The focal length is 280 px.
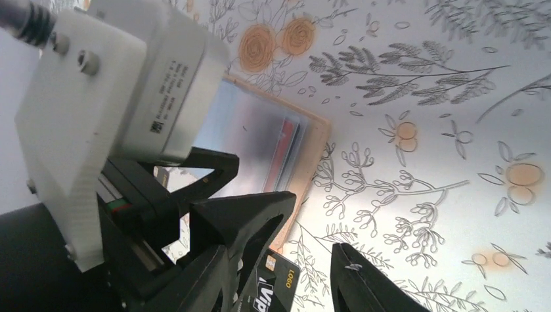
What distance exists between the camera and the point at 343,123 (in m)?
0.187

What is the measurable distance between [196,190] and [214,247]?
0.095 meters

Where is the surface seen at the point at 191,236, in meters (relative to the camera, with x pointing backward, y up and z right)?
(-0.106, -0.031, -0.032)

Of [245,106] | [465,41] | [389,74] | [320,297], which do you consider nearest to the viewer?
[465,41]

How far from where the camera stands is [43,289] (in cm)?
8.3

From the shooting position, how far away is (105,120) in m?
0.074

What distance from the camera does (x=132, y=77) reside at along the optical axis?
7.3 centimetres

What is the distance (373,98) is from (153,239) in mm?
144

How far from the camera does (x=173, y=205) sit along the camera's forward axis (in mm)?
108

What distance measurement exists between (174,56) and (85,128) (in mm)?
31

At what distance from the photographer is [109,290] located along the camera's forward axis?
0.315ft

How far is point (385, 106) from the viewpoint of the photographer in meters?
0.171

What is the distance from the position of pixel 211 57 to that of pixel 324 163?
12.6 centimetres

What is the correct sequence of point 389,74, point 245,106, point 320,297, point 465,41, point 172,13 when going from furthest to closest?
point 245,106, point 320,297, point 389,74, point 465,41, point 172,13

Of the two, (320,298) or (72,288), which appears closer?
(72,288)

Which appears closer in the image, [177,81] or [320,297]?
[177,81]

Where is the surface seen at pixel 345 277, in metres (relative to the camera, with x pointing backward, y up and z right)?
(-0.081, -0.035, 0.020)

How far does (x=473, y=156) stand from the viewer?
144 mm

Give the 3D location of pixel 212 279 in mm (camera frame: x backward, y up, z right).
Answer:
(-76, -33, -17)

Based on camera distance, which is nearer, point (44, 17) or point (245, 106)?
point (44, 17)

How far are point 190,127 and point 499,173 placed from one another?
148 millimetres

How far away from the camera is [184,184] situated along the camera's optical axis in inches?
11.66

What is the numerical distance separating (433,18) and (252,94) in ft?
0.445
